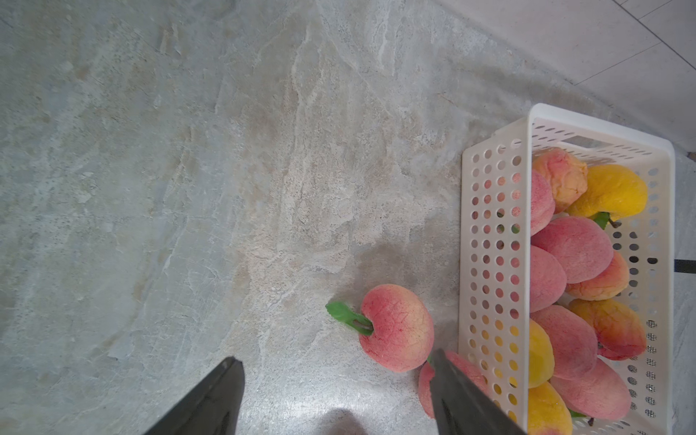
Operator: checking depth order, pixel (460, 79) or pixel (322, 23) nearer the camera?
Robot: pixel (322, 23)
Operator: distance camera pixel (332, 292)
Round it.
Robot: 9 in
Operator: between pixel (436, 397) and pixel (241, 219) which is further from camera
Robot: pixel (241, 219)
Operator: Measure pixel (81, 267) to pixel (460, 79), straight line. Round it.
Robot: 16 in
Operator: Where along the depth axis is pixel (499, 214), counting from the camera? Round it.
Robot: 10 in
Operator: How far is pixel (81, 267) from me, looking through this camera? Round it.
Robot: 7 in
